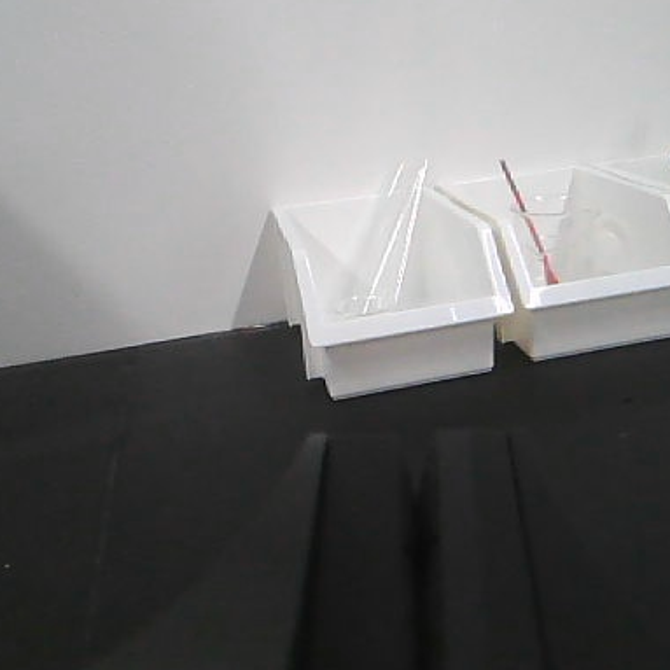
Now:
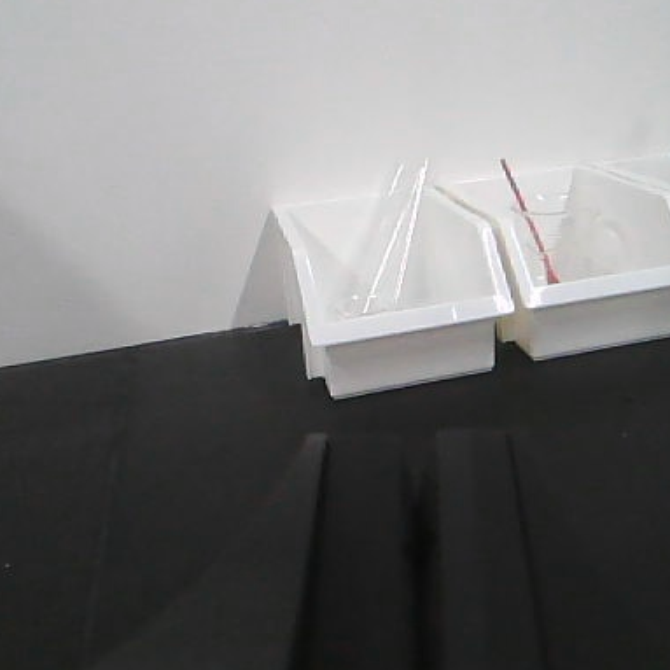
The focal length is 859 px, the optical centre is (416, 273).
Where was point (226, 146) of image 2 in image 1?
[226, 147]
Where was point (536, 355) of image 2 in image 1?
[535, 356]
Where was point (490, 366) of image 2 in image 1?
[490, 366]
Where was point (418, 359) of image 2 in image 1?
[418, 359]
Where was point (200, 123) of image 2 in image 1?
[200, 124]
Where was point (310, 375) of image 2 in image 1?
[310, 375]
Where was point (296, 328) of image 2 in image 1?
[296, 328]
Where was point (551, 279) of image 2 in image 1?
[551, 279]
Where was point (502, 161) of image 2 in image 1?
[502, 162]
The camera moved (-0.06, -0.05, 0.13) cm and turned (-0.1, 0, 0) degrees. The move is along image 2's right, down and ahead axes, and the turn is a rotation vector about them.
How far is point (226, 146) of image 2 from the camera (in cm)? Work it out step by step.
Match in image 1: (226, 147)
Lens distortion: small
Without the rotation = (226, 147) rotated by (0.1, 0, 0) degrees = (226, 145)
Disparity in y = 145 - 146 = -1 px, too small to triangulate
Estimated depth: about 77.6 cm
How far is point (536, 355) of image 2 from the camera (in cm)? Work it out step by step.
Match in image 1: (535, 356)
Lens distortion: small
Without the rotation = (535, 356) rotated by (0.1, 0, 0) degrees = (535, 354)
Disparity in x = 535 - 536 = -1 px, too small to triangulate
Estimated depth: about 67.7 cm
